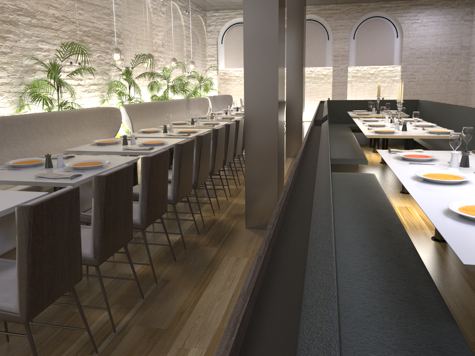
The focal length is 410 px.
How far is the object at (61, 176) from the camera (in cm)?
283.4
